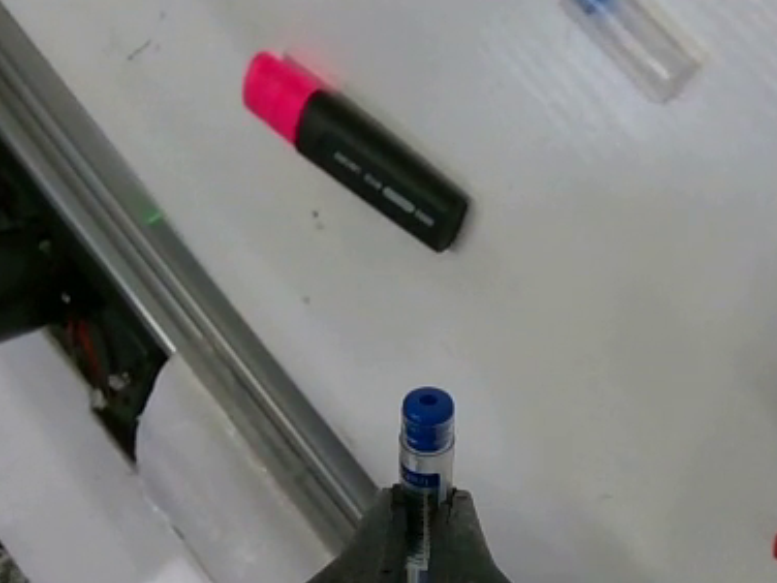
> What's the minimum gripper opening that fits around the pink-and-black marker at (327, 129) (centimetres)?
Probably around 2.5 centimetres.
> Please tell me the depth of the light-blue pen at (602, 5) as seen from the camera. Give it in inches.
About 9.0 inches from the camera.
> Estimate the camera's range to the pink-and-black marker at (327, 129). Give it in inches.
The pink-and-black marker at (327, 129) sits about 11.7 inches away.
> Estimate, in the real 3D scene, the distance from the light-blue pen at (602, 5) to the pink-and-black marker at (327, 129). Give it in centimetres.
Approximately 11.3 centimetres.
